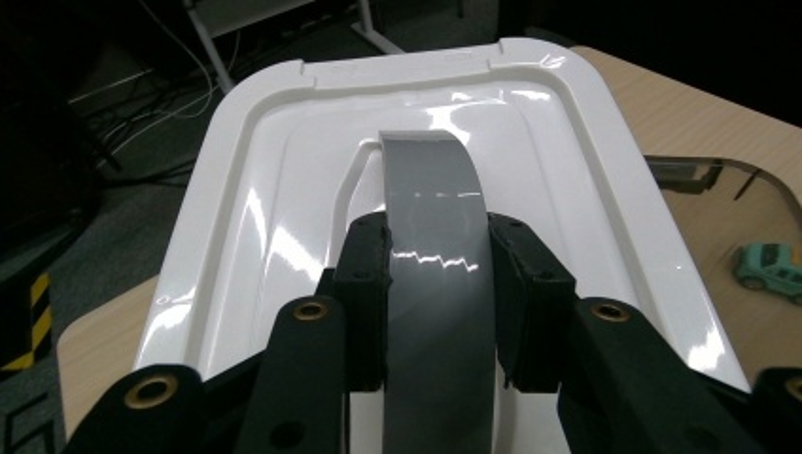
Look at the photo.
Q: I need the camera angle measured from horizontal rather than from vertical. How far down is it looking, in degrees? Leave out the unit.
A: 50
